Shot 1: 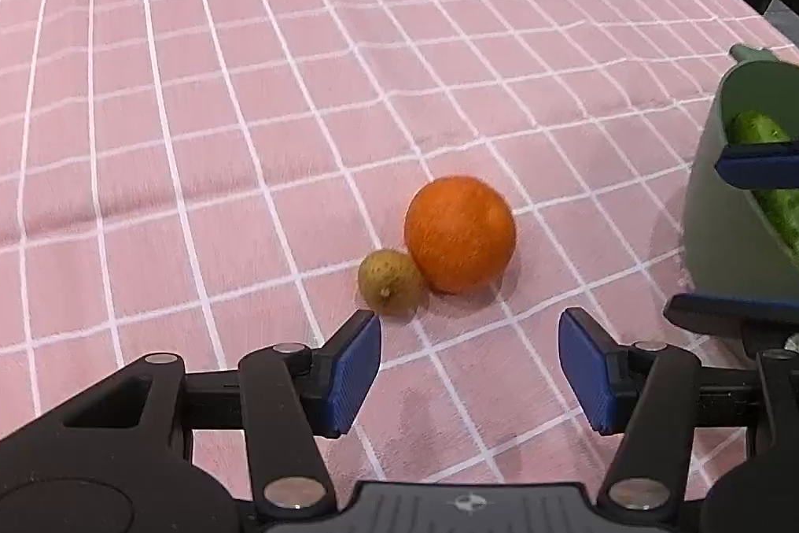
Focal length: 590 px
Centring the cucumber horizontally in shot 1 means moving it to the left.
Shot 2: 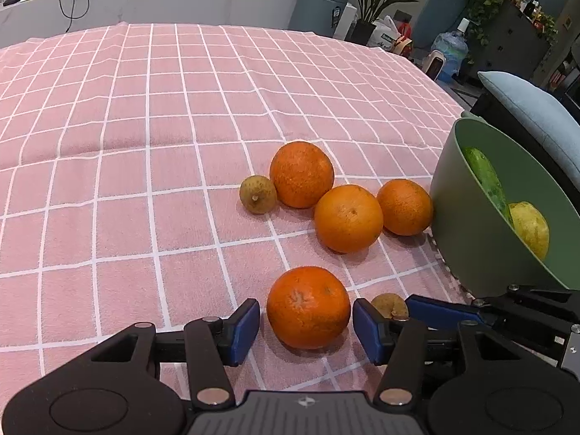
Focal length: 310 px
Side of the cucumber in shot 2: right.
